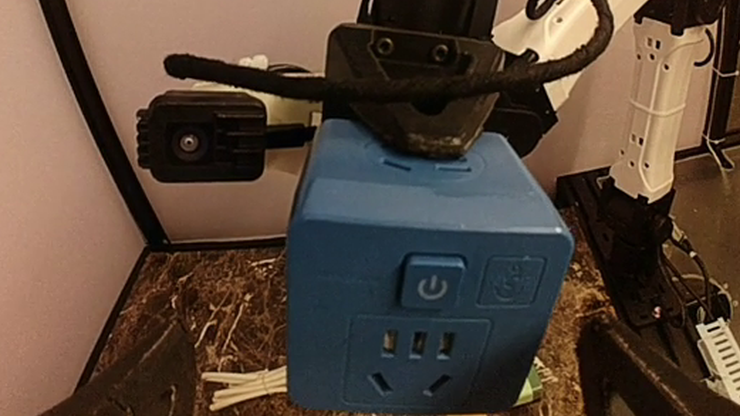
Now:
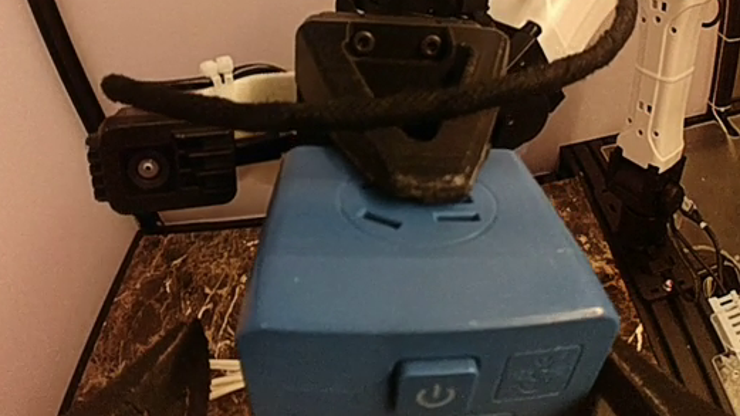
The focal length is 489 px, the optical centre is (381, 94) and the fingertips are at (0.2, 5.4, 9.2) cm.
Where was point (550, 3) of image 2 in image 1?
[548, 34]
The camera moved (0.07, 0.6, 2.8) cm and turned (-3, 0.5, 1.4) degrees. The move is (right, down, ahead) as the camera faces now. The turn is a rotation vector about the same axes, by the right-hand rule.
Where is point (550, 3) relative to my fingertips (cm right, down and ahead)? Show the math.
Match in image 1: (548, 34)
Lens distortion: too large to triangulate
Depth ≈ 28.7 cm
Right of the camera ≈ 10.5 cm
Down from the camera ≈ -5.6 cm
Offset = (right, down, depth) - fingertips = (10.5, -5.6, 28.7) - (0.2, 5.4, 9.2) = (10.3, -11.0, 19.5) cm
Would the fingertips close on that exact spot? no
